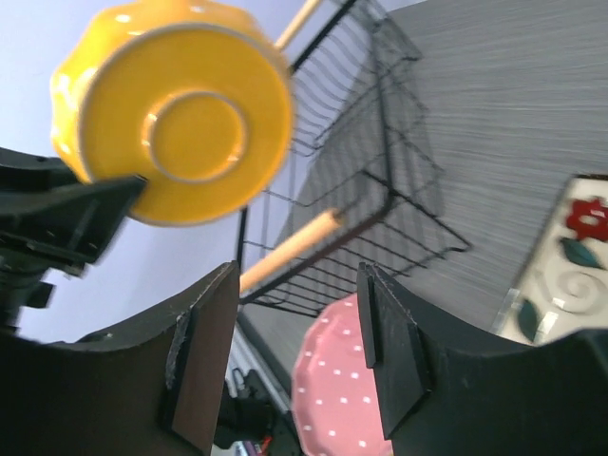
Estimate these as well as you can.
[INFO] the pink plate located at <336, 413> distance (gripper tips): 0.344 m
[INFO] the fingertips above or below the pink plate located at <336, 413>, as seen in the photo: above
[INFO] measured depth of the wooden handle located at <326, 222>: 0.320 m
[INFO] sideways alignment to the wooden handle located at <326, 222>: 0.020 m to the right
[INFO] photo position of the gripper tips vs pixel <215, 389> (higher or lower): higher
